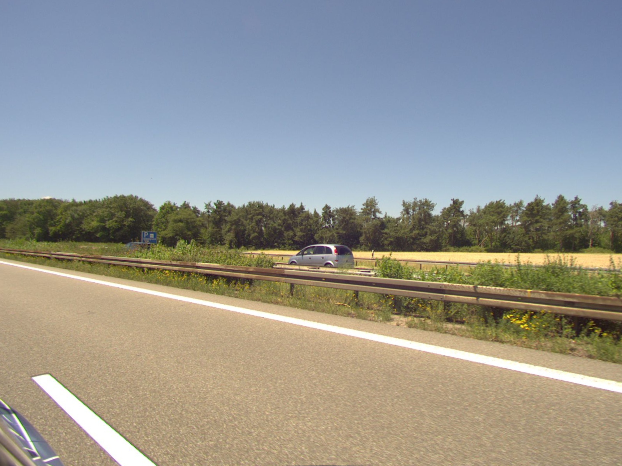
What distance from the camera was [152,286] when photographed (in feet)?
40.0

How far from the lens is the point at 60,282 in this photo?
13.6 meters

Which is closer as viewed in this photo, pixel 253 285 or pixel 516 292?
pixel 516 292

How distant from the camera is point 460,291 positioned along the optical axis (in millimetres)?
6287

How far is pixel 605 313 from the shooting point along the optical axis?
491 centimetres

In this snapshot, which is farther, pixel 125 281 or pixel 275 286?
pixel 125 281

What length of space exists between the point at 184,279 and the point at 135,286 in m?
1.46

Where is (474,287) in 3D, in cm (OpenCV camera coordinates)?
(260, 84, 606)

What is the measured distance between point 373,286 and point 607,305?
12.1 ft

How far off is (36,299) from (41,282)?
4.40 metres

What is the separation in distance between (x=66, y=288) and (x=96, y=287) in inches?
31.7

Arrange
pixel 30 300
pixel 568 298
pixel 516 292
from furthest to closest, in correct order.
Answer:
pixel 30 300
pixel 516 292
pixel 568 298

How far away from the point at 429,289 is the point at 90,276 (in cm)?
1409

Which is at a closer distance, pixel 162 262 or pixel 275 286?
pixel 275 286

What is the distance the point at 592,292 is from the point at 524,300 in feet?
2.79

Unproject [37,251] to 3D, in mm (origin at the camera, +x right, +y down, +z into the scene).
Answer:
(-17226, 1111, 25235)

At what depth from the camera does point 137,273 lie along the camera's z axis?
1486cm

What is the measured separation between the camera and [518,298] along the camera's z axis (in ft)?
18.6

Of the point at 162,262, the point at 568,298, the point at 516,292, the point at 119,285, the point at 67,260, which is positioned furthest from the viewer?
the point at 67,260

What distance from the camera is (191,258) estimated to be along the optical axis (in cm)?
1276

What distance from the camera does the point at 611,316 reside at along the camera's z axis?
4885mm

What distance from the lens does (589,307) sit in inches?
196

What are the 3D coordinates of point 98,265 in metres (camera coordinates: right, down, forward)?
(-10.01, 1.48, 18.83)
